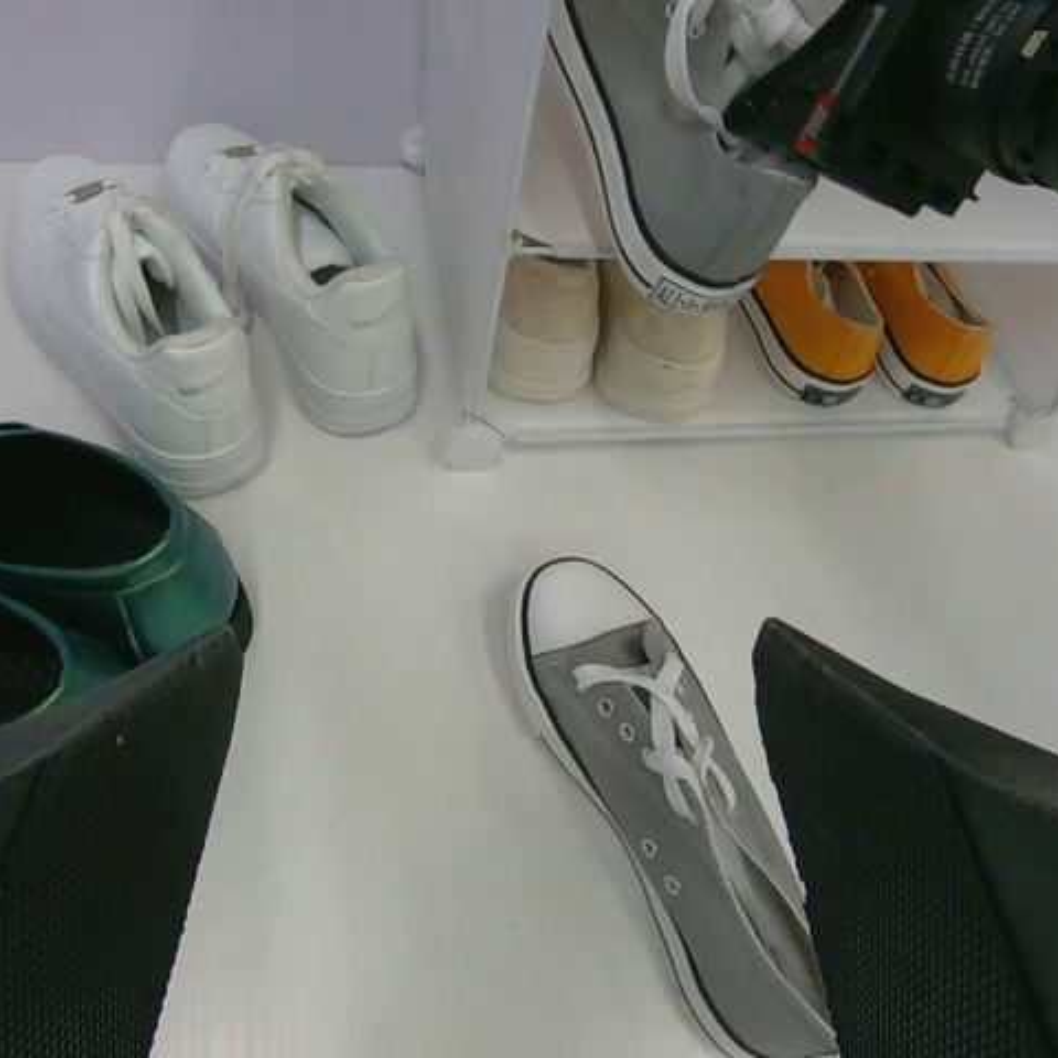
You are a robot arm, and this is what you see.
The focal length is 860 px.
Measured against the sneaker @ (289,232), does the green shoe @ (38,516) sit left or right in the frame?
left
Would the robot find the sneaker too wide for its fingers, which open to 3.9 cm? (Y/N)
Y
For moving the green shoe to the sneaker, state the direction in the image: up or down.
up
